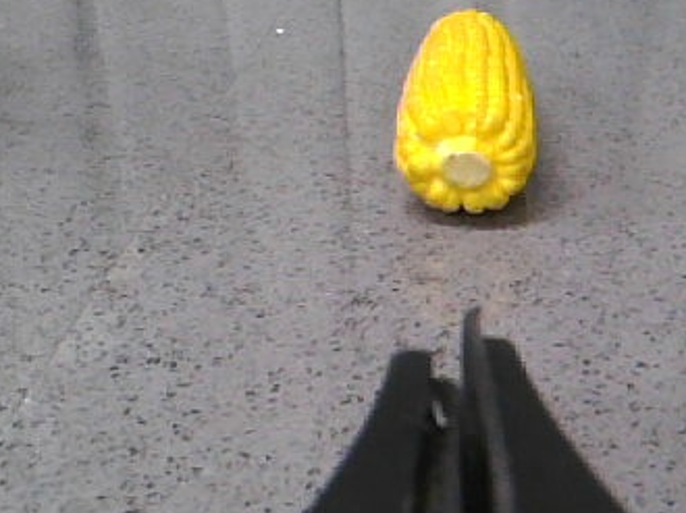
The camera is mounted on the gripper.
Question: am I lined up on the corn located at (468,100) to within 1.7 centimeters
Write 1 for yes and 0 for no.
Answer: 0

Question: How much does the wrist need to advance for the fingertips to be even with the corn located at (468,100) in centimeters? Leave out the unit.
Answer: 24.5

